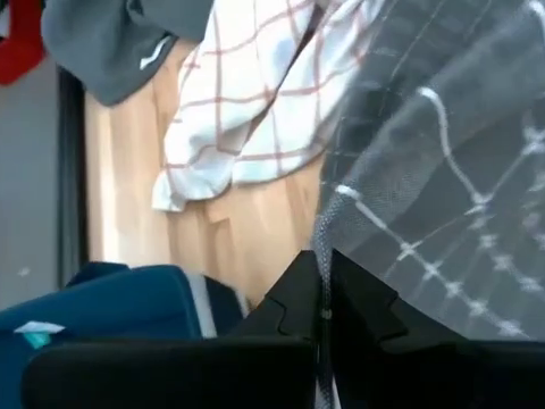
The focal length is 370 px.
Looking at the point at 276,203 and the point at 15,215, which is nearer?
the point at 276,203

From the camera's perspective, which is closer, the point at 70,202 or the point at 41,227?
the point at 70,202

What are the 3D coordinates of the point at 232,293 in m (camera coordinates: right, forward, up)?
(-0.036, 0.326, -0.079)

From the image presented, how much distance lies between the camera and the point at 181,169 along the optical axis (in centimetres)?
42.4

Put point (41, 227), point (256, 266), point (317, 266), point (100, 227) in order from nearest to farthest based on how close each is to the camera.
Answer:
point (317, 266) → point (256, 266) → point (100, 227) → point (41, 227)

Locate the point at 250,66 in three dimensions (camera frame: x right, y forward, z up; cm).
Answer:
(-2.6, 44.1, 16.5)

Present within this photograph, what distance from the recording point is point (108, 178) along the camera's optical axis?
528mm

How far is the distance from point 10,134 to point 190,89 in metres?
2.276

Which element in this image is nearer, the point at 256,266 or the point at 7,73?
the point at 256,266

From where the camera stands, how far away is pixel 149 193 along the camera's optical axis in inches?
19.09

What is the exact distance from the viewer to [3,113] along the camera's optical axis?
7.474 ft

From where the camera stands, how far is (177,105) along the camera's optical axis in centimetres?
49.7

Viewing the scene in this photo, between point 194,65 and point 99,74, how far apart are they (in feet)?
0.571

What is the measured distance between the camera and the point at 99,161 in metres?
0.548

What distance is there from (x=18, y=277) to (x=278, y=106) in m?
1.960

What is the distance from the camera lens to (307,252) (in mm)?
103

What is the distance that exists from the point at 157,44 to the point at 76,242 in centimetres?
30.1

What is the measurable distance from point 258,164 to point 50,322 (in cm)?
27.1

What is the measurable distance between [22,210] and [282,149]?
204.4 cm

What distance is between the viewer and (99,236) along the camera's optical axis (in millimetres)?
509

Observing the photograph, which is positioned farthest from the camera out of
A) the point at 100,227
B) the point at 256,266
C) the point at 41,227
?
the point at 41,227

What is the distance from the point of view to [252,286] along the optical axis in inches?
15.18

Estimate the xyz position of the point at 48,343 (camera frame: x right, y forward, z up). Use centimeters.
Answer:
(-24.7, 40.3, -15.3)
